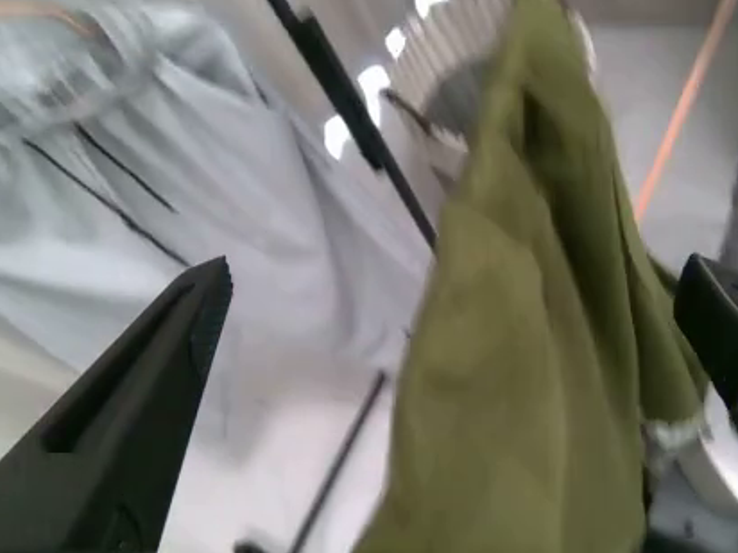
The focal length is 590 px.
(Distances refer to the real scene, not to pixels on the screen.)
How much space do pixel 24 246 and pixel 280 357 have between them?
86.6 centimetres

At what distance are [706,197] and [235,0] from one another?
1.186m

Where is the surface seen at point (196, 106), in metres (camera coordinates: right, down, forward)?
(-0.154, -0.153, 0.539)

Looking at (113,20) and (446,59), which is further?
(446,59)

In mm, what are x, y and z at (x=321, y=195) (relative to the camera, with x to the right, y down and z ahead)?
(-53, -93, 684)

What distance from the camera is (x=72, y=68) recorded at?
1.733 feet

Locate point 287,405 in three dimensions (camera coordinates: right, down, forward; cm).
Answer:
(-19.2, 31.2, 141.0)

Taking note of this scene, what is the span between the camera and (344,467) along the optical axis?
1.261 m

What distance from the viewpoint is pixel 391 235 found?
774mm

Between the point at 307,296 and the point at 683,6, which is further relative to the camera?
the point at 683,6

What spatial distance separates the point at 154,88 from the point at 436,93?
2.946 feet

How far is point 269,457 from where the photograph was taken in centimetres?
135.7

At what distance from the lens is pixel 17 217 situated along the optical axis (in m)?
0.638

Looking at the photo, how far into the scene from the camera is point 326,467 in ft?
4.205

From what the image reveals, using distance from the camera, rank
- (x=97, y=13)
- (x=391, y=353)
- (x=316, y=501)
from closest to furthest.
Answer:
1. (x=97, y=13)
2. (x=391, y=353)
3. (x=316, y=501)

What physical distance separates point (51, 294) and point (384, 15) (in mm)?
1513

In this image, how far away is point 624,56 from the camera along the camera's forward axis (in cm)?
153.1

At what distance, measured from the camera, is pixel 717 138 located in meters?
1.303

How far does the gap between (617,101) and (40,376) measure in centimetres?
151.1

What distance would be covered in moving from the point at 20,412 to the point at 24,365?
107 millimetres

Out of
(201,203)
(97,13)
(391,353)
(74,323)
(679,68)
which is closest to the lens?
(97,13)

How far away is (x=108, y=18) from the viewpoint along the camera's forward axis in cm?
47.9
